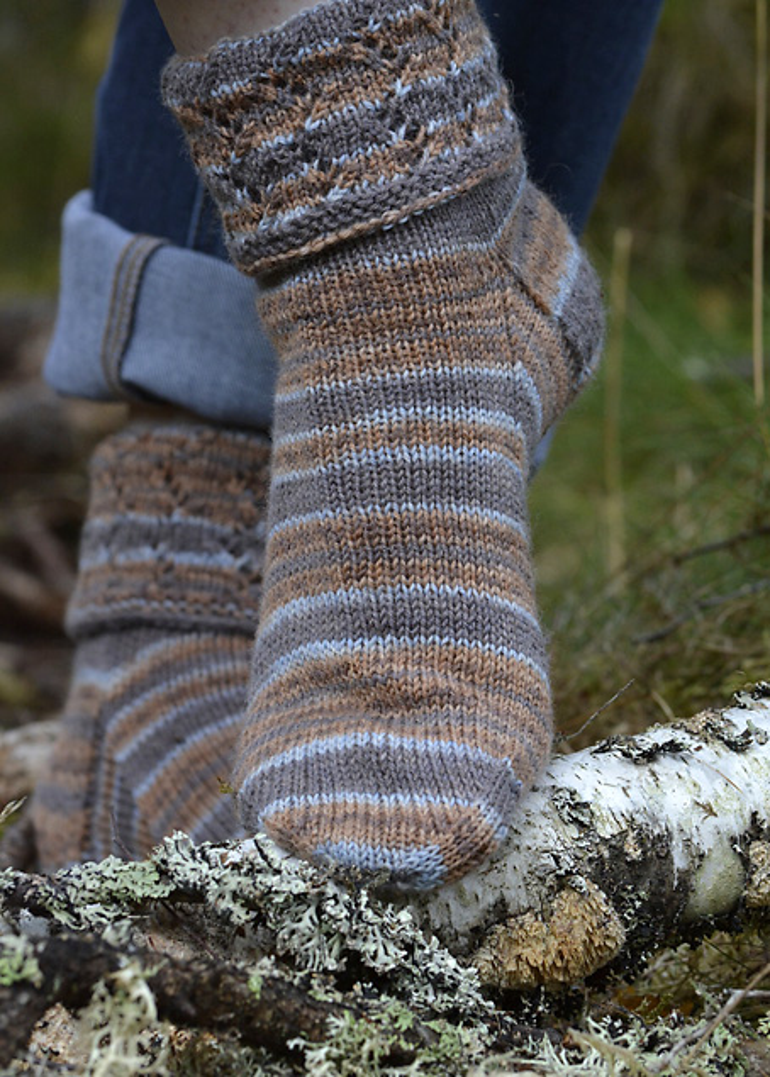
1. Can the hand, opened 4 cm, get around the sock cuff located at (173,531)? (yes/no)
No.
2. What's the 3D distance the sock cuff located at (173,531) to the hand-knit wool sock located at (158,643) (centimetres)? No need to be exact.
4 cm.
